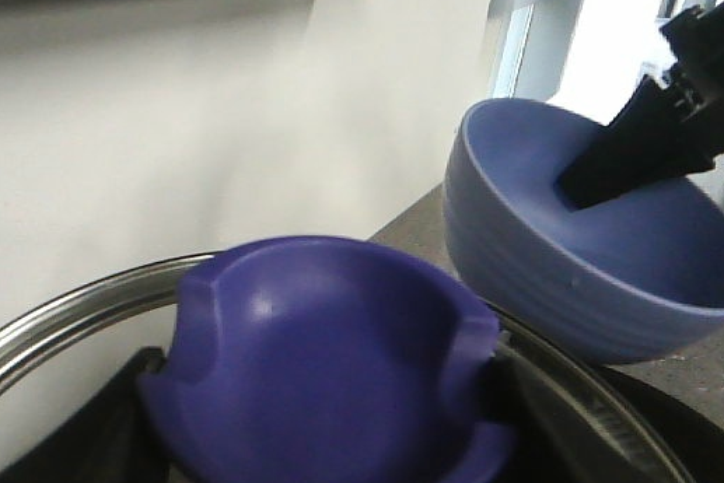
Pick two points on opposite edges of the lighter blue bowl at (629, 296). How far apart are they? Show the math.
True span ≈ 12.6 cm
Opposite edges: (452, 156), (723, 324)
Span in the image = √((723 - 452)² + (324 - 156)²) = 319 px
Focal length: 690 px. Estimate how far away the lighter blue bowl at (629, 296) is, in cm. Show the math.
Distance from the camera = focal length · true span / span in the image = 690 · 12.6 / 319 = 27.3 cm
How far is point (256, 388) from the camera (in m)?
0.115
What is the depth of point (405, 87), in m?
0.670
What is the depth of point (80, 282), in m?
0.374
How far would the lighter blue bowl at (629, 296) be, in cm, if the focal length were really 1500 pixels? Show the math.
Distance from the camera = focal length · true span / span in the image = 1500 · 12.6 / 319 = 59.2 cm
